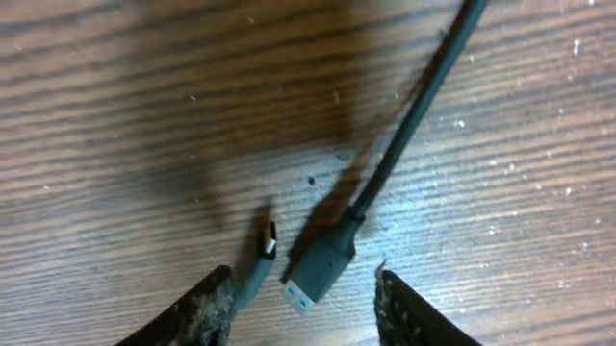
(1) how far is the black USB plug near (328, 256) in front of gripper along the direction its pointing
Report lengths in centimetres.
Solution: 1.0 centimetres forward.
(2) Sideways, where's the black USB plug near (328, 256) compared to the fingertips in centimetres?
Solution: 0.7 centimetres right to line up with the black USB plug near (328, 256).
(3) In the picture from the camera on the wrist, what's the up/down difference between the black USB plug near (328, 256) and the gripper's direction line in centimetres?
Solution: About 0.3 centimetres up.
